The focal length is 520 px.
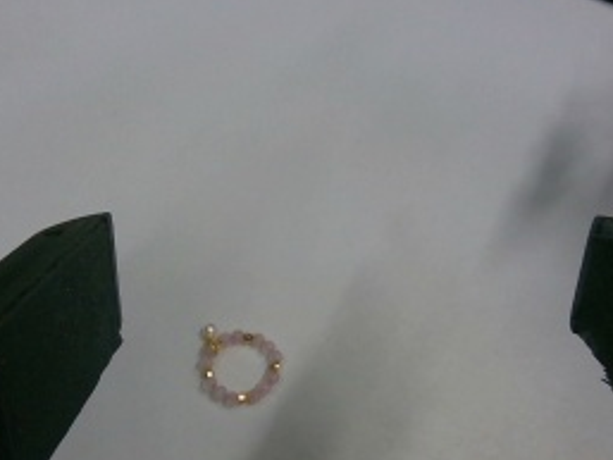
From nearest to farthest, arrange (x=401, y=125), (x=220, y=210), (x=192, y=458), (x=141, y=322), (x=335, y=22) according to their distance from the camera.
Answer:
(x=192, y=458) → (x=141, y=322) → (x=220, y=210) → (x=401, y=125) → (x=335, y=22)

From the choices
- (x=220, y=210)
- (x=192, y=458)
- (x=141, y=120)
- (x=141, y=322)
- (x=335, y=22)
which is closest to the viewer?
(x=192, y=458)

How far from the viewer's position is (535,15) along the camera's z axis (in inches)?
13.71

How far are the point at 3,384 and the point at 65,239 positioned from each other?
0.026 metres

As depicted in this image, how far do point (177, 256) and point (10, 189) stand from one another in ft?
0.241

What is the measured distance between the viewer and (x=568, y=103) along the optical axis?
29.4cm

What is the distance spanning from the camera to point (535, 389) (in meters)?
0.188

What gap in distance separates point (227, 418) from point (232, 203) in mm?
87

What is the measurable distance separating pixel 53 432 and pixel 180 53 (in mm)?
231

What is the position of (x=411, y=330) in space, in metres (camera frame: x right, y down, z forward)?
(0.039, 0.037, 0.195)

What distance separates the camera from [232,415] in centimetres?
16.6

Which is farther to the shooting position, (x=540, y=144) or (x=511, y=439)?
(x=540, y=144)

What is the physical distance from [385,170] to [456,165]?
0.122ft

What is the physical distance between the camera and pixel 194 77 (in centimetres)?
25.9

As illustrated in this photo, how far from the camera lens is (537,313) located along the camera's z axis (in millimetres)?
208

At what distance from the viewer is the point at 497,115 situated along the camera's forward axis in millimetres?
278

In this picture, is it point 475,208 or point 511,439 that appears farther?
point 475,208

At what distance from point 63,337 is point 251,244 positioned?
0.430 feet

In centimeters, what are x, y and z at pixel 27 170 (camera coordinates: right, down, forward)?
(-11.5, -2.5, 20.9)

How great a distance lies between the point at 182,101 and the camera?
0.812 feet

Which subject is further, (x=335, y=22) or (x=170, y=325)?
(x=335, y=22)

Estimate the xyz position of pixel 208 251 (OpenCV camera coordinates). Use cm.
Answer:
(-3.8, 0.8, 20.0)

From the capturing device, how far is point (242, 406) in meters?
0.168
